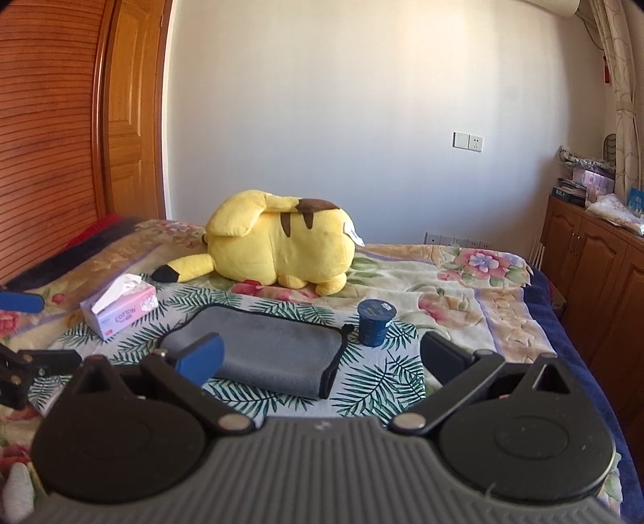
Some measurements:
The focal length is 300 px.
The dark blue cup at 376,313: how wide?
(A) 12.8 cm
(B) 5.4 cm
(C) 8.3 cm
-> B
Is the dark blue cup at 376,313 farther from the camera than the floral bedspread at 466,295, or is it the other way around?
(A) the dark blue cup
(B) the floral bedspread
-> B
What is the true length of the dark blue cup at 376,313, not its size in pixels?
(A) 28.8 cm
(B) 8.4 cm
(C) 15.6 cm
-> B
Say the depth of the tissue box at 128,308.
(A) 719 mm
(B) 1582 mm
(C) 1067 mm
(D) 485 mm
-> D
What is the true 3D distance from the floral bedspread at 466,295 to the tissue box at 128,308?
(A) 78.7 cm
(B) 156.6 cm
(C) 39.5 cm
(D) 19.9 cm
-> A
